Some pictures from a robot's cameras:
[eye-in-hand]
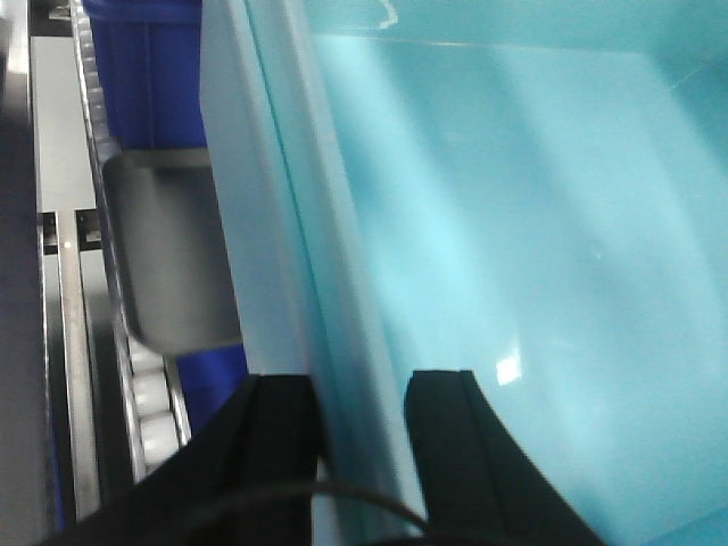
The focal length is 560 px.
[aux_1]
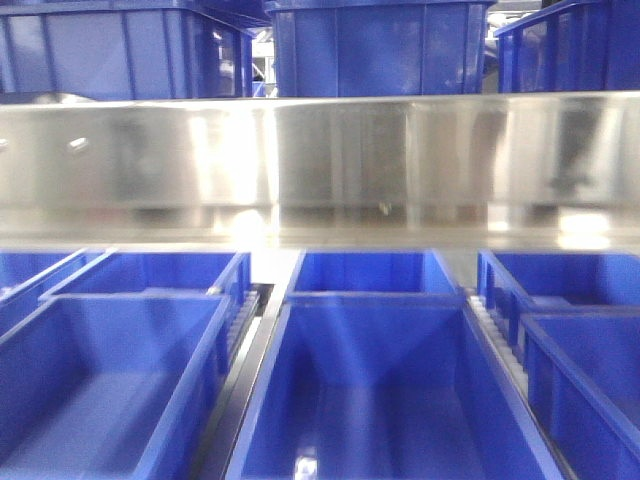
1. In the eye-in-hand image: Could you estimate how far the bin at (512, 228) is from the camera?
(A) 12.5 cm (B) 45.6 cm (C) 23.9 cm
(C)
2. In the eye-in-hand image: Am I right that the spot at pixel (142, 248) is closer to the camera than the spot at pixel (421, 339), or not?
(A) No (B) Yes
(A)
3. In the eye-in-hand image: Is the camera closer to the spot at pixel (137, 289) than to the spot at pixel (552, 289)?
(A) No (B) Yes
(A)
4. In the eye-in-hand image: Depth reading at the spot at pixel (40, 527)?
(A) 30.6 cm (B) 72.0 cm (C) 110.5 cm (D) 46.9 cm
(A)
